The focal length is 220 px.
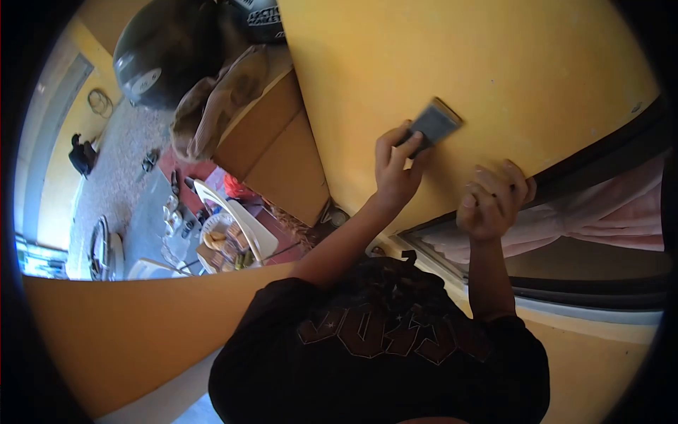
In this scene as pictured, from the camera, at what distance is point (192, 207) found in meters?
1.83

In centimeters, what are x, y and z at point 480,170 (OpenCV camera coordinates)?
(15.7, -4.3, 22.0)

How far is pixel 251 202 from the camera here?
1.40 metres

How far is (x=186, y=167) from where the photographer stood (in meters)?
1.75

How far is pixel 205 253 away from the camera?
0.99 meters

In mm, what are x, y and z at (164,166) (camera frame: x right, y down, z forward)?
(-2083, -460, 1784)

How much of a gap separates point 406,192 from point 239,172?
31.7 cm

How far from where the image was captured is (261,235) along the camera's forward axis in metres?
1.01

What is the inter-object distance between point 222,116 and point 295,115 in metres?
0.22

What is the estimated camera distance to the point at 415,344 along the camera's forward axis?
20.3 centimetres

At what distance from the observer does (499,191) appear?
0.21m

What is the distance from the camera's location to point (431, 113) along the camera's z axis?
22.3 cm

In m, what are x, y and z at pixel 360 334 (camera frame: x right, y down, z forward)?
(0.015, 0.143, 0.214)

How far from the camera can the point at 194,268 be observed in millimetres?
1064
